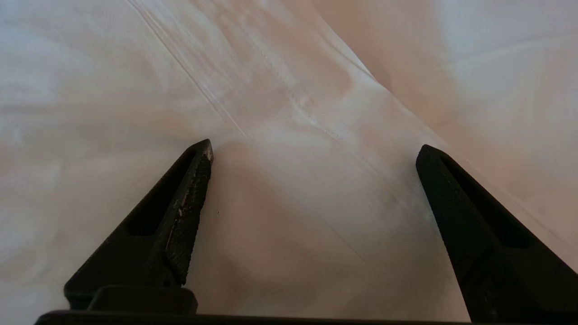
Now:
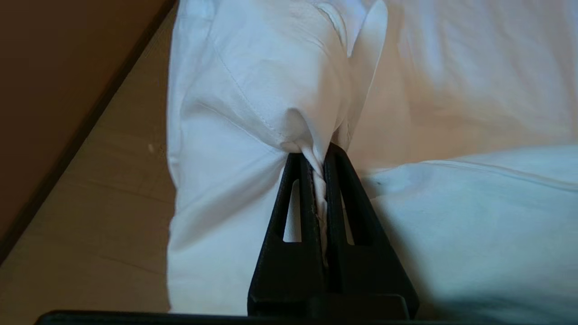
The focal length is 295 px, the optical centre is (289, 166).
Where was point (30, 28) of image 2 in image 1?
out of view
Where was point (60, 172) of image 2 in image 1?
out of view
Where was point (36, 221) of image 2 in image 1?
out of view
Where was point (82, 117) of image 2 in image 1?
out of view
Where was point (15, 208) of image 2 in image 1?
out of view
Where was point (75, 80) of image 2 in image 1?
out of view
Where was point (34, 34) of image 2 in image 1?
out of view
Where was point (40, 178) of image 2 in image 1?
out of view
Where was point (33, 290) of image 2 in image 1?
out of view
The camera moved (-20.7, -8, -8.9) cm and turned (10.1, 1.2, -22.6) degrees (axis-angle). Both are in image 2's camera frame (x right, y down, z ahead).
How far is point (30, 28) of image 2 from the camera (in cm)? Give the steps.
In image 1: out of view, so can't triangulate
Depth by eye ≈ 76.1 cm
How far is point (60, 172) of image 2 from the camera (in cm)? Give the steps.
In image 1: out of view, so can't triangulate
Depth by eye ≈ 93.5 cm
